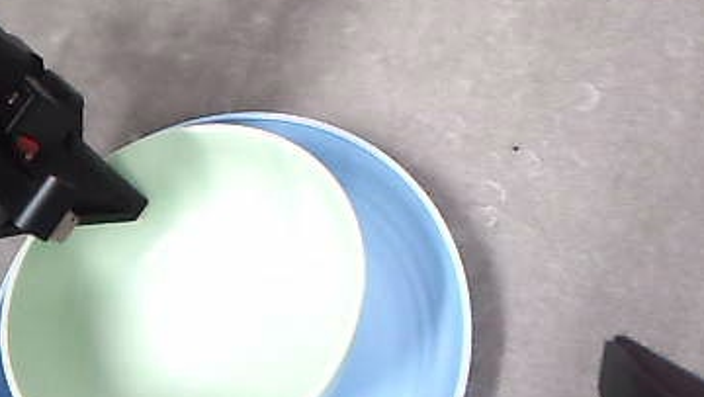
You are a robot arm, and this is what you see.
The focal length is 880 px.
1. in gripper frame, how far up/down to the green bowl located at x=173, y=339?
down by 12.9 cm
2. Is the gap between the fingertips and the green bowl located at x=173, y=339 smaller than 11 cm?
no
